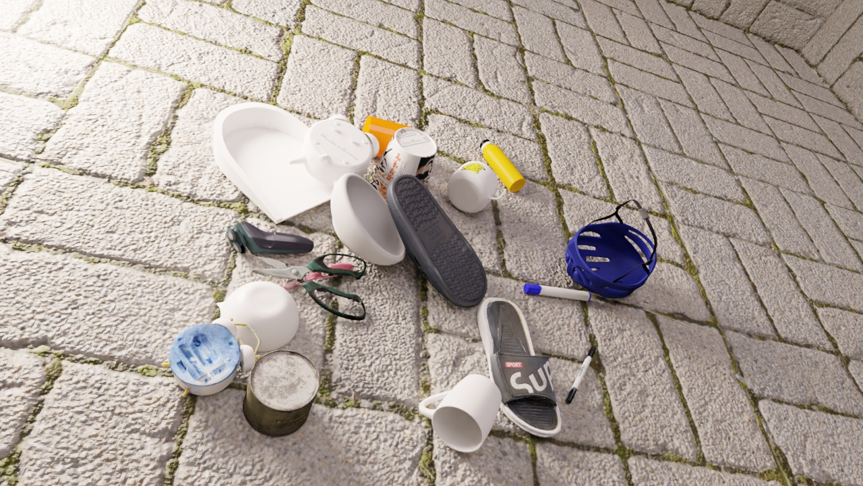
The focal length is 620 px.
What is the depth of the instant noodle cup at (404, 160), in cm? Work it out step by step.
Endpoints: (421, 130), (385, 197)
Actual size ≈ 14.9 cm
Apparent size = sqrt((421 - 385)^2 + (197 - 130)^2) = 76 px
Distance from the camera = focal length * actual size / apparent size = 620 * 14.9 / 76 = 121.6 cm
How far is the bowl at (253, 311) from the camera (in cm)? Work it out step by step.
Endpoints: (241, 285), (287, 343)
Actual size ≈ 11.0 cm
Apparent size = sqrt((287 - 241)^2 + (343 - 285)^2) = 74 px
Distance from the camera = focal length * actual size / apparent size = 620 * 11.0 / 74 = 92.2 cm
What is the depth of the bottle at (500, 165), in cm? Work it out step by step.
Endpoints: (482, 141), (520, 189)
Actual size ≈ 14.0 cm
Apparent size = sqrt((520 - 482)^2 + (189 - 141)^2) = 61 px
Distance from the camera = focal length * actual size / apparent size = 620 * 14.0 / 61 = 142.3 cm
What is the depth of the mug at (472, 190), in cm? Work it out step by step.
Endpoints: (451, 202), (494, 172)
Actual size ≈ 10.8 cm
Apparent size = sqrt((494 - 451)^2 + (202 - 172)^2) = 52 px
Distance from the camera = focal length * actual size / apparent size = 620 * 10.8 / 52 = 128.8 cm
